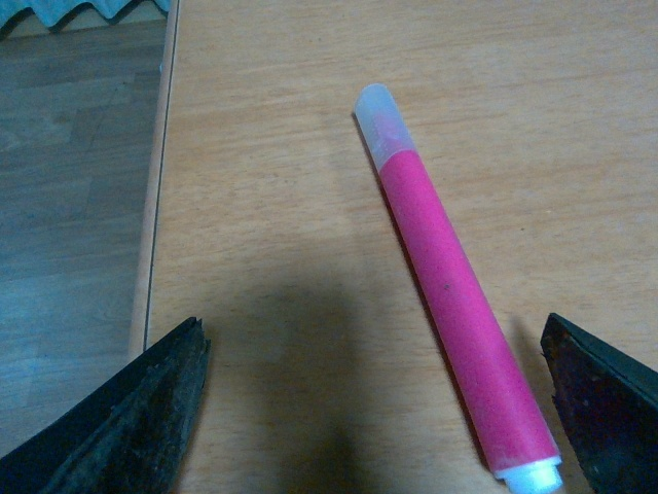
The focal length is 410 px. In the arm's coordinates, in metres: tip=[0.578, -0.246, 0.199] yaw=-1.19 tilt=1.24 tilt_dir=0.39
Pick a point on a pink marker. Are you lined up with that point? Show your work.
Pink marker: pixel (447, 293)
Where the gripper would land if lowered vertically: (362, 362)
Error right in the picture: about 0.023 m
Error up in the picture: about 0.012 m
Picture right, in the arm's axes = (cos(yaw), sin(yaw)) = (cos(-1.19), sin(-1.19)) = (0.372, -0.928)
Picture up, in the arm's axes = (-sin(yaw), cos(yaw)) = (0.928, 0.372)
Move = error right * picture right + error up * picture up = 0.023 * (0.372, -0.928) + 0.012 * (0.928, 0.372) = (0.020, -0.017) m
New position = tip + move = (0.578, -0.246) + (0.020, -0.017) = (0.598, -0.263) m
Length of the move = sqrt(0.020^2 + (-0.017)^2) = 0.026 m
Lined up (within 0.02 m)? 0.026 >= 0.02, so no
